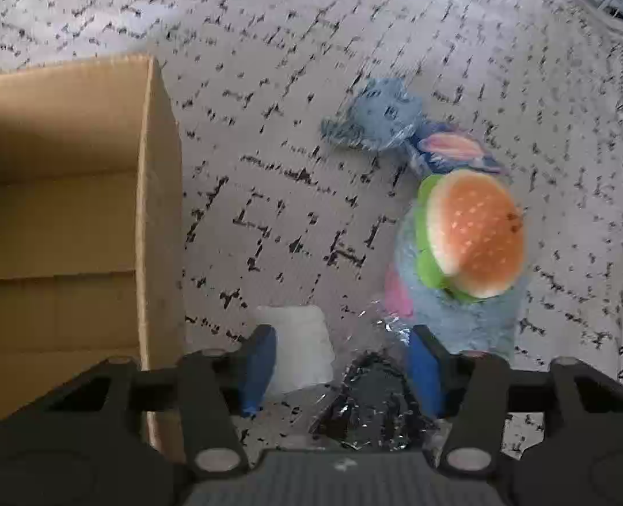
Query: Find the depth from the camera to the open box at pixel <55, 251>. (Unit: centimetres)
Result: I'd say 22.0 centimetres.
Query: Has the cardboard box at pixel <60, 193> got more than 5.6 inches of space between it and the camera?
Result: Yep
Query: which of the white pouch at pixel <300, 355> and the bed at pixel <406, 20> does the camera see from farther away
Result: The bed is deeper.
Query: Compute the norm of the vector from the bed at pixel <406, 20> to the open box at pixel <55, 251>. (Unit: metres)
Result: Somewhere around 0.349 metres.
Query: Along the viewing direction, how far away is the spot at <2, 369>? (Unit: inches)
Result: Close to 7.5 inches.
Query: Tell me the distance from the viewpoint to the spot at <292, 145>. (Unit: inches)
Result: Close to 11.0 inches.
